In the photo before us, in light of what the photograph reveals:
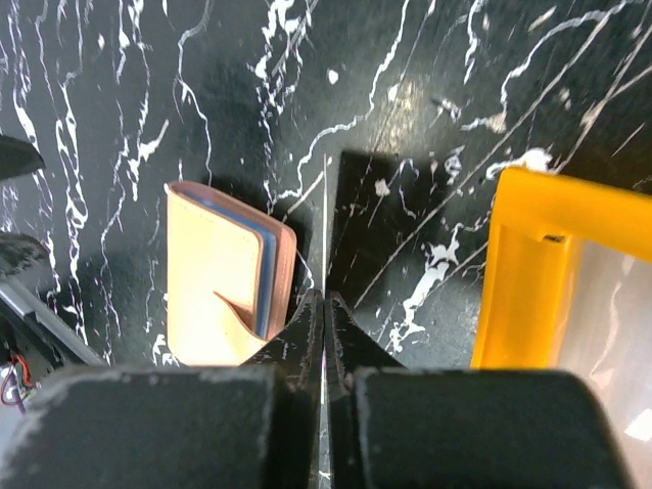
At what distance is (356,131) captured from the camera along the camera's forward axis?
6.39 inches

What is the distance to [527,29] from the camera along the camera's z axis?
0.122m

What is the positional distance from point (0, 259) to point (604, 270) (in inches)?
8.25

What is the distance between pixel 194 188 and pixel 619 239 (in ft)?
0.605

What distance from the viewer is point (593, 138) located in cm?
12.1

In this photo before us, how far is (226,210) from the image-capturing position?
193 millimetres

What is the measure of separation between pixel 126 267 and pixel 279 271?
0.154 meters

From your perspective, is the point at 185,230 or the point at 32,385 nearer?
the point at 185,230

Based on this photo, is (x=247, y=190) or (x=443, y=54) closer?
(x=443, y=54)

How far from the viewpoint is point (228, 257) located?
0.188 meters

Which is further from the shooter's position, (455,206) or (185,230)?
(185,230)

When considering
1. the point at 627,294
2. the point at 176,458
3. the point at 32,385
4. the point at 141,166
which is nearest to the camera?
the point at 176,458

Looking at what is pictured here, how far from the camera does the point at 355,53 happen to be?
6.03 inches

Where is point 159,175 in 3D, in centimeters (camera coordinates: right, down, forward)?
(-9.7, -4.0, 23.5)

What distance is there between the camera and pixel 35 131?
29.6cm

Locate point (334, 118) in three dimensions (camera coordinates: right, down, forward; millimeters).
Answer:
(4, -52, 166)

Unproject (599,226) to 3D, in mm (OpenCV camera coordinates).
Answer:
(53, -3, 77)

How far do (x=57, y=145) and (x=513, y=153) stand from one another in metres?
0.299

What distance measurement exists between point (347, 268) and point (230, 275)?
56 mm

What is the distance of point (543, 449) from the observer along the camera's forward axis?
0.030m

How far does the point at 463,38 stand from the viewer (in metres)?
0.132

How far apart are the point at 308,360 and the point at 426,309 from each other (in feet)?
0.322

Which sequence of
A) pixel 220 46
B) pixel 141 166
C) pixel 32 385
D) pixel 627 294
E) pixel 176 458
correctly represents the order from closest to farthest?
pixel 176 458 → pixel 627 294 → pixel 220 46 → pixel 141 166 → pixel 32 385
